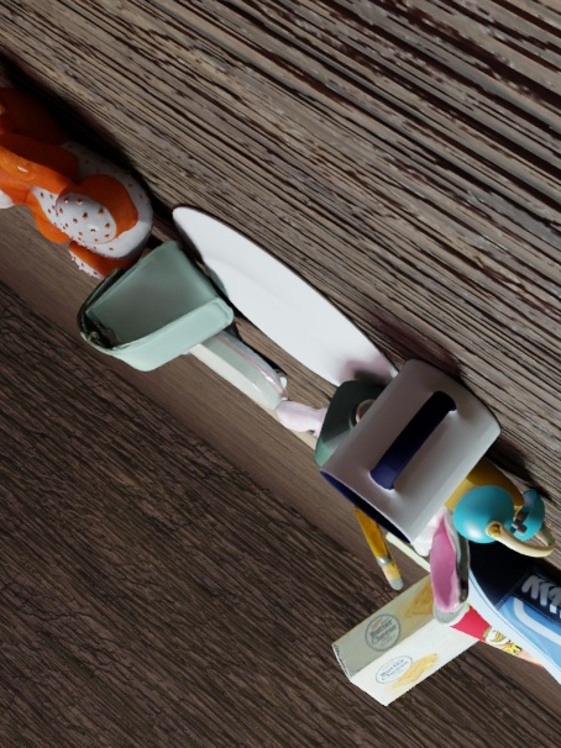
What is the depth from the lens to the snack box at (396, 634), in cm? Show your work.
Edge pixels: (338, 664), (431, 596)
Real size parallel to the image plane ≈ 13.5 cm
Size in the image = sqrt((431 - 338)^2 + (664 - 596)^2) = 115 px
Focal length ≈ 1130 px
Depth = focal length * real size / size in the image = 1130 * 13.5 / 115 = 132.7 cm
